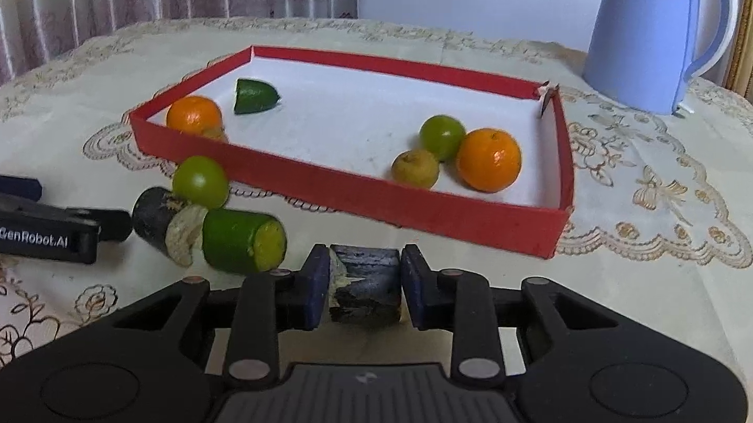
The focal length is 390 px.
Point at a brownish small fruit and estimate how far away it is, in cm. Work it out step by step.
Location: (416, 168)
Edge pixels: (392, 162), (439, 173)
Apparent size = √((439 - 392)² + (173 - 162)²) = 48 px
Physical size ≈ 3.0 cm
Depth = focal length × physical size / apparent size = 390 × 3.0 / 48 = 24.4 cm
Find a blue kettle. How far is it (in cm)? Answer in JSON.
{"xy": [652, 22], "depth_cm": 35.7}
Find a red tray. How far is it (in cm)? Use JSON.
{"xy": [358, 189], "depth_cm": 21.5}
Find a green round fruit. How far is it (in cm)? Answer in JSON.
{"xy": [442, 137], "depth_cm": 26.1}
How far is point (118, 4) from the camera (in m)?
0.803
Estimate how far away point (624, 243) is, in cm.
20.7
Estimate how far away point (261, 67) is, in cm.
41.0
